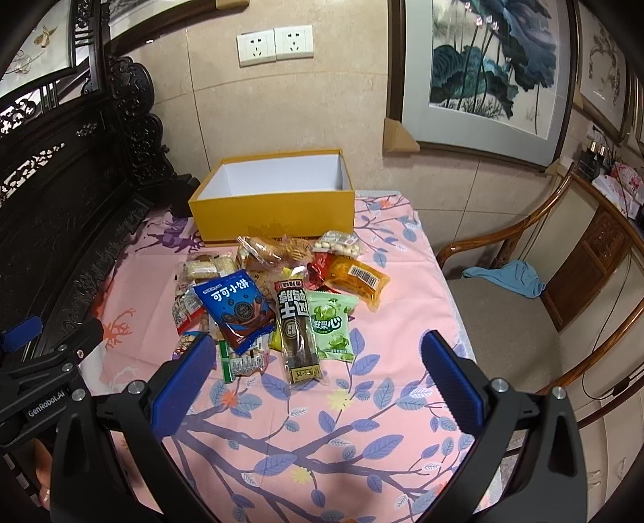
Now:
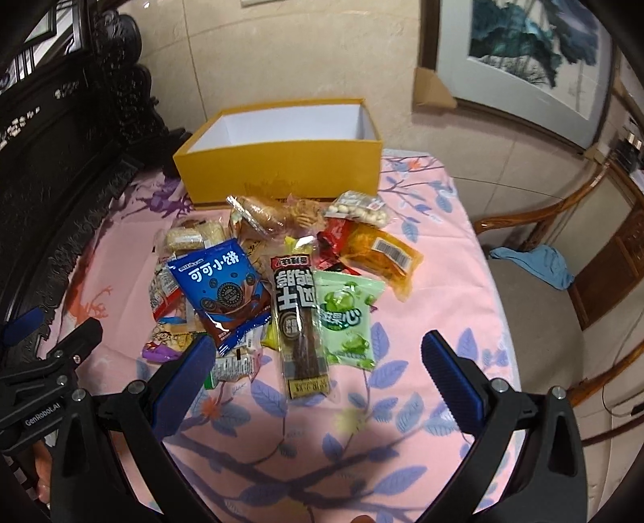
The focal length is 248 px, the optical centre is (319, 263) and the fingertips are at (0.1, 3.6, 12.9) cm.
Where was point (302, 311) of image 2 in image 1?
[298, 319]
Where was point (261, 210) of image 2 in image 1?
[264, 247]
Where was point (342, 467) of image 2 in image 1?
[335, 436]
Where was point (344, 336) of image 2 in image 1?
[330, 337]
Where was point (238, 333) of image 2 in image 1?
[250, 339]
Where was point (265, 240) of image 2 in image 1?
[267, 270]
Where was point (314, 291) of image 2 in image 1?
[306, 305]
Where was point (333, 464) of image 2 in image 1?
[328, 434]
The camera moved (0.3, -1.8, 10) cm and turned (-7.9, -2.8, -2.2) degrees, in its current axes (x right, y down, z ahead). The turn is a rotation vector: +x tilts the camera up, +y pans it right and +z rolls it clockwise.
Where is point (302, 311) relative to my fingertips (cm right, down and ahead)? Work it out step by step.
In image 1: (298, 319)
Lens distortion: small
Corrected for the turn = (298, 319) rotated by (7.9, 2.8, 2.2) degrees = (309, 283)
Parallax in y = 283 - 311 = -28 px
Pixels from centre = 283 - 263 = 20 px
Depth = (focal length · move down - pixels from centre · move ahead) / parallax = (248 · (-1.8) - 20 · 10) / (-28) = (-446.4 - 200) / (-28) = -646.4 / (-28) = 23.1 cm
Right of the camera ≈ -1.7 cm
Down from the camera ≈ 4.6 cm
Offset = (right, down, depth) - fingertips = (-1.7, 4.6, 23.1) - (0.1, 3.6, 12.9) = (-1.8, 1.0, 10.2) cm
Between the fingers? no
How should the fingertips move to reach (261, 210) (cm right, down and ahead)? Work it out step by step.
In image 1: (264, 247)
Lens distortion: small
Corrected for the turn = (264, 247) rotated by (7.9, 2.8, 2.2) degrees = (277, 211)
Parallax in x = 277 - 261 = 16 px
Pixels from centre = 277 - 319 = -42 px
Depth = (focal length · move right - pixels from centre · move ahead) / parallax = (248 · 0.3 - (-42) · 10) / 16 = (74.4 - (-420)) / 16 = 494.4 / 16 = 30.9 cm
Right of the camera ≈ -7.5 cm
Down from the camera ≈ -6.9 cm
Offset = (right, down, depth) - fingertips = (-7.5, -6.9, 30.9) - (0.1, 3.6, 12.9) = (-7.6, -10.5, 18.0) cm
Between the fingers? no
